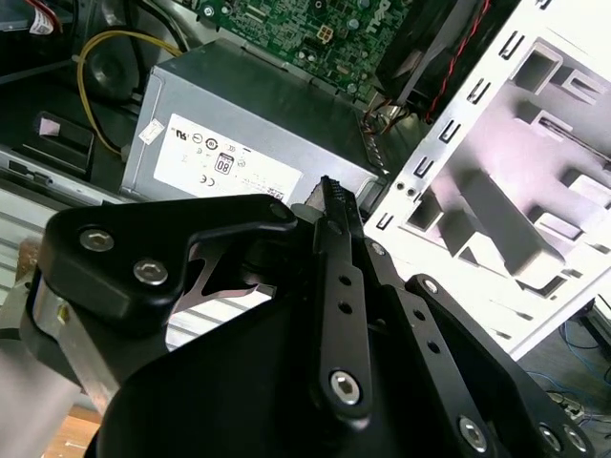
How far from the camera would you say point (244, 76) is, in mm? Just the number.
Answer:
254
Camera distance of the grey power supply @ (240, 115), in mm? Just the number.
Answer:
202
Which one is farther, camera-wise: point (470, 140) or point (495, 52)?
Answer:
point (470, 140)
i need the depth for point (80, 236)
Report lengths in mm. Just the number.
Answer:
76
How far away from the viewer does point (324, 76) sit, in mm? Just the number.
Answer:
322
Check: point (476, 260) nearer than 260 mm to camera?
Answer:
no
